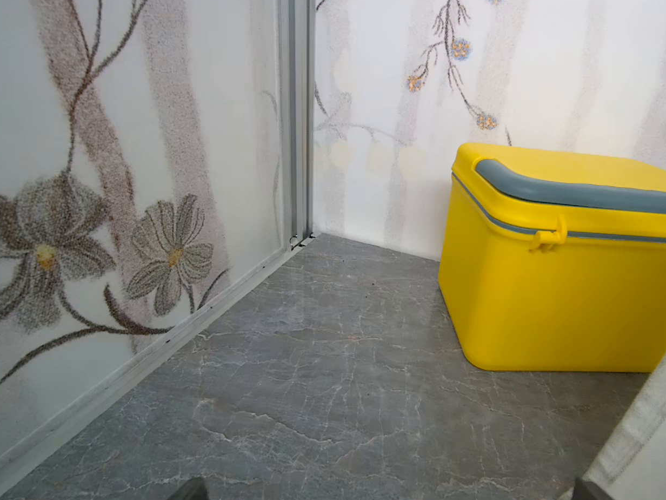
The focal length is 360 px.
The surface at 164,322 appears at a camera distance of 11.9 inches.
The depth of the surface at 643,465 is 6.3 inches.
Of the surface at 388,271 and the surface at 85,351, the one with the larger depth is the surface at 388,271.
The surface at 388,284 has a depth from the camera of 14.2 inches.
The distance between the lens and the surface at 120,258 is 13.6 inches.
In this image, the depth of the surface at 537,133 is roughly 15.3 inches.
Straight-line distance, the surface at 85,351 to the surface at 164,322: 1.9 inches.
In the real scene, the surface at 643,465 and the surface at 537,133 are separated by 13.2 inches, point to point.
